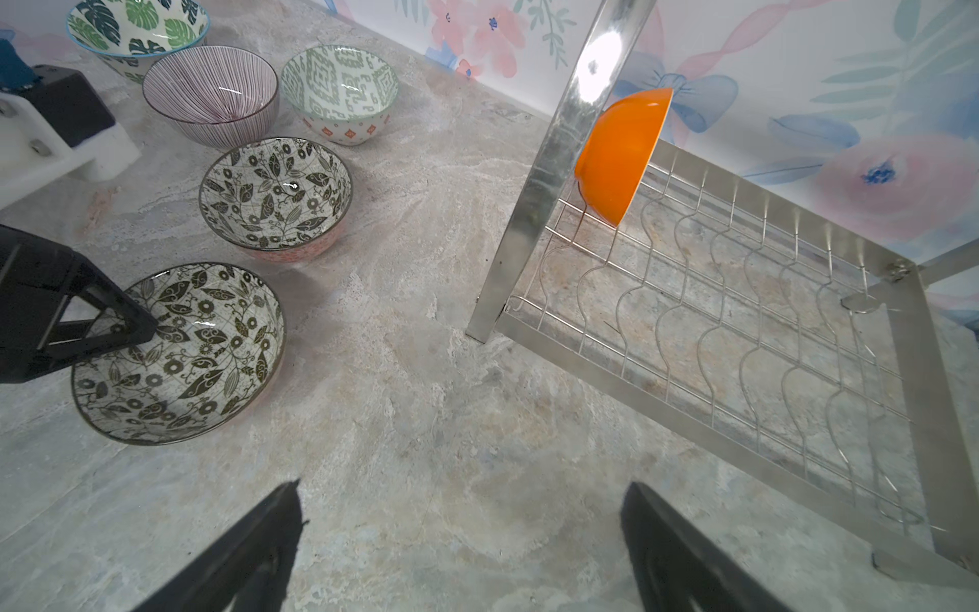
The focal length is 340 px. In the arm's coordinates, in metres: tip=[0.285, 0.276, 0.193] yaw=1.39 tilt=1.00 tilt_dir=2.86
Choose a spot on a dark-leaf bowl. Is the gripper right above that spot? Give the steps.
Dark-leaf bowl: at (180, 355)
Spot straight below the gripper: (423, 511)
Error right in the image ≈ -0.186 m
Error up in the image ≈ 0.097 m
Image right, in the arm's axes = (cos(yaw), sin(yaw)) = (cos(1.39), sin(1.39)) = (0.180, 0.984)
Image up, in the arm's axes = (-sin(yaw), cos(yaw)) = (-0.984, 0.180)
Move = error right × image right + error up × image up = -0.186 × (0.180, 0.984) + 0.097 × (-0.984, 0.180) = (-0.129, -0.166) m
Target = tip + move = (0.285, 0.276) + (-0.129, -0.166) = (0.156, 0.110) m
Length of the move = √((-0.129)² + (-0.166)²) = 0.210 m
Lined up (within 0.02 m)? 0.210 ≥ 0.02, so no
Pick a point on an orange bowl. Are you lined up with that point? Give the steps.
Orange bowl: at (620, 153)
Spot straight below the gripper: (423, 511)
Error right in the image ≈ 0.149 m
Error up in the image ≈ 0.245 m
Image right, in the arm's axes = (cos(yaw), sin(yaw)) = (cos(1.39), sin(1.39)) = (0.180, 0.984)
Image up, in the arm's axes = (-sin(yaw), cos(yaw)) = (-0.984, 0.180)
Move = error right × image right + error up × image up = 0.149 × (0.180, 0.984) + 0.245 × (-0.984, 0.180) = (-0.214, 0.191) m
Target = tip + move = (0.285, 0.276) + (-0.214, 0.191) = (0.071, 0.467) m
Length of the move = √((-0.214)² + 0.191²) = 0.287 m
Lined up (within 0.02 m)? 0.287 ≥ 0.02, so no
